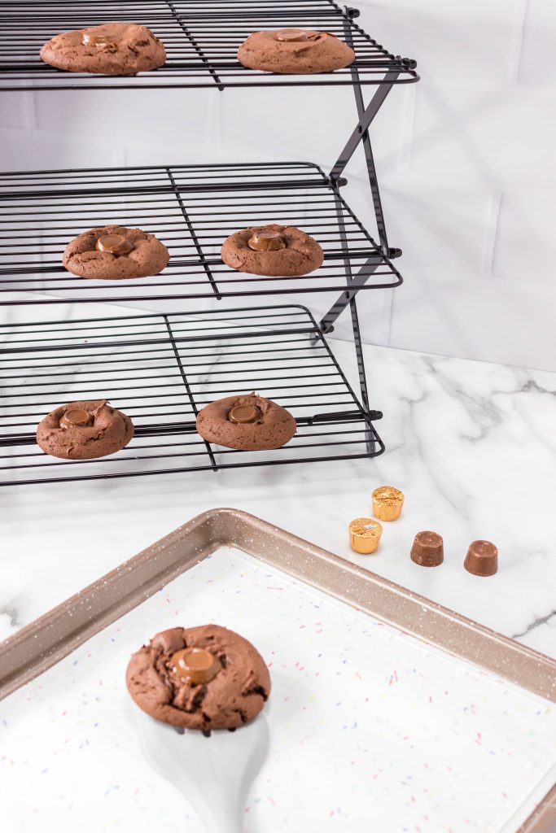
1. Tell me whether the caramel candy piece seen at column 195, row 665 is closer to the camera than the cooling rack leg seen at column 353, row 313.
Yes
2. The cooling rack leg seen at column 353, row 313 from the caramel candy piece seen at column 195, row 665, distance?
Roughly 323 millimeters in a straight line.
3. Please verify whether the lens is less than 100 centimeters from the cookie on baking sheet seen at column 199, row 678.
Yes
